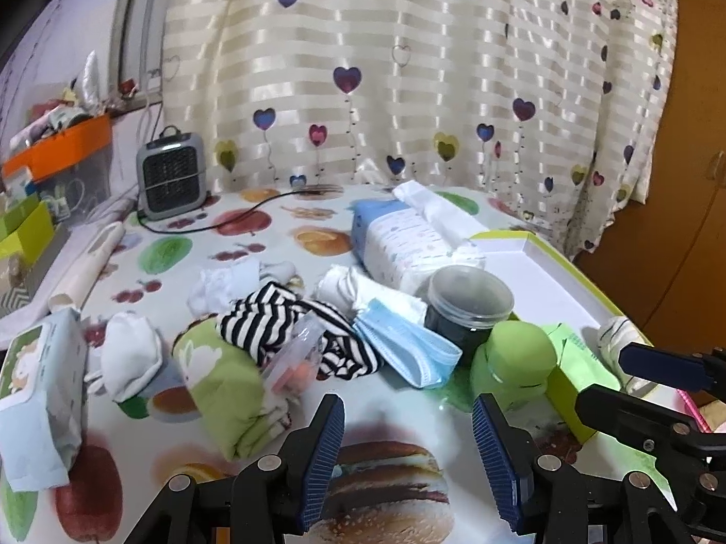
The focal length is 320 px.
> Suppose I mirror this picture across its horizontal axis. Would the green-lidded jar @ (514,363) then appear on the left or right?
Right
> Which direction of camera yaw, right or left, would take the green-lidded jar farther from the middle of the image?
Left
